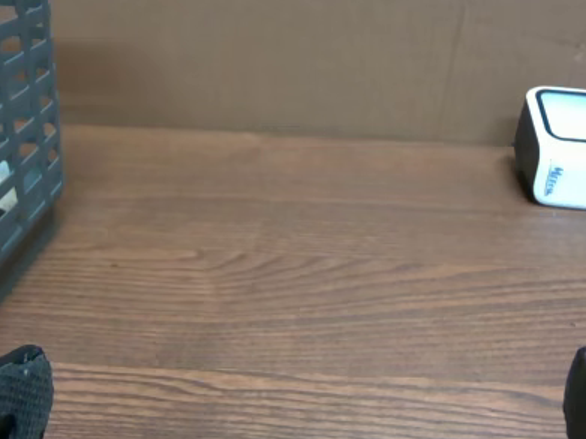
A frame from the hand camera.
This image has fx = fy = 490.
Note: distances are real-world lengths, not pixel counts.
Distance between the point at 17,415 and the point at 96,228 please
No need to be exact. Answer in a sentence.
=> They're about 15 in apart.
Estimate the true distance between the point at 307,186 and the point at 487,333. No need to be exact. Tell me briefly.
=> Around 9 in.
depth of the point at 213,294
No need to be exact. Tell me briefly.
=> 14 in.
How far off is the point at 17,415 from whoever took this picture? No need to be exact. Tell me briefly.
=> Somewhere near 3 in.
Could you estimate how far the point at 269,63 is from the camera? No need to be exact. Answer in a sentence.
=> It's 23 in away.
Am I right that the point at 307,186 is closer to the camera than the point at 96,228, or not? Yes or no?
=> no
